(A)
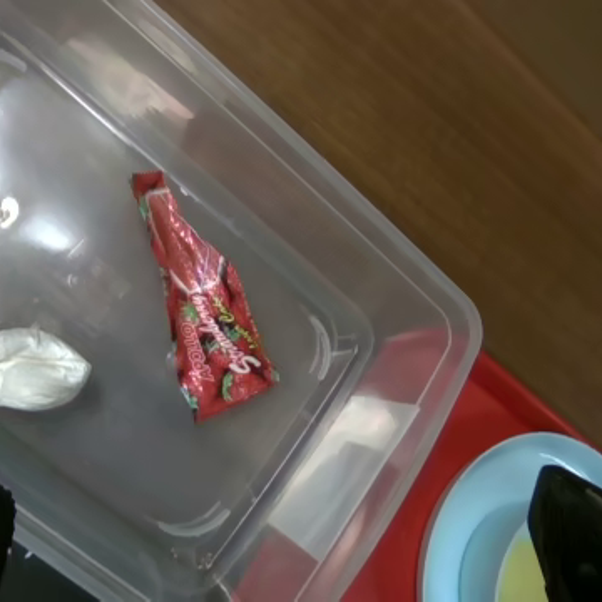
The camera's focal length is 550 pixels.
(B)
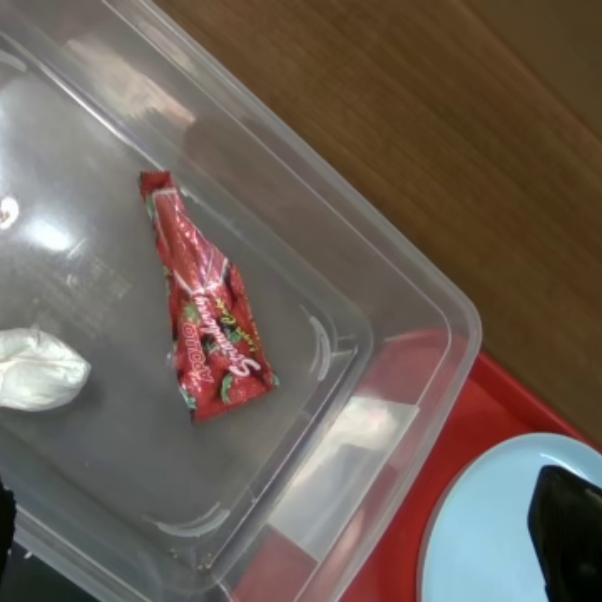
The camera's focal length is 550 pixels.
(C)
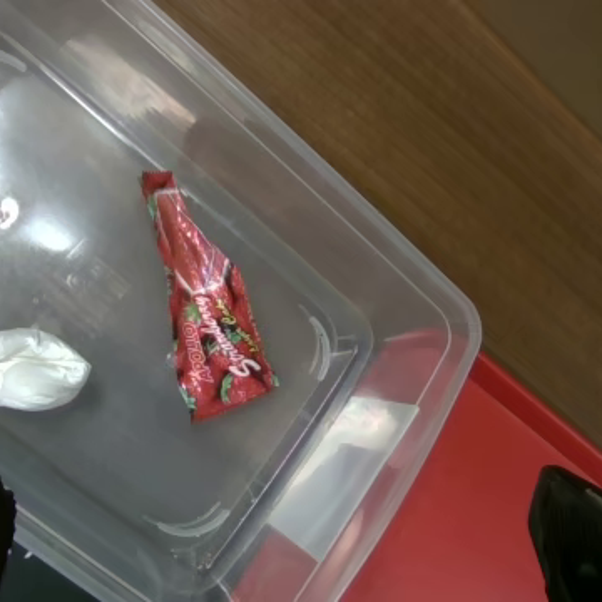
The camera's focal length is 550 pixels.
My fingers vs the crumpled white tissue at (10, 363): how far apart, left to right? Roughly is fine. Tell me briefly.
Maybe 12 cm to the left.
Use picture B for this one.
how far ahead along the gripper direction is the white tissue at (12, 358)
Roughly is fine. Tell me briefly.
14 cm.
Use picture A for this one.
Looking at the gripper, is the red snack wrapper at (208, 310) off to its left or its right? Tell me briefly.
Going by the photo, left.
